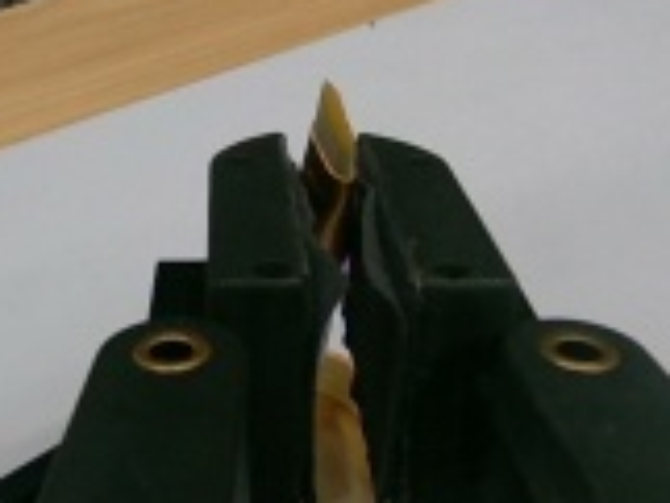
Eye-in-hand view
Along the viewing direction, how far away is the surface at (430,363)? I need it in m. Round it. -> About 0.09 m from the camera.
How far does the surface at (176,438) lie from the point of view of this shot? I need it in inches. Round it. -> I'd estimate 3 in.
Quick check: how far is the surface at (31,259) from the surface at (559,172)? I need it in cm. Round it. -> Estimated: 21 cm.
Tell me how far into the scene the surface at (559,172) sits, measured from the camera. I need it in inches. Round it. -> Its depth is about 14 in.
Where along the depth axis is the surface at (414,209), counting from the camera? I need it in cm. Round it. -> Around 10 cm.
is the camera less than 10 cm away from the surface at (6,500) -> yes
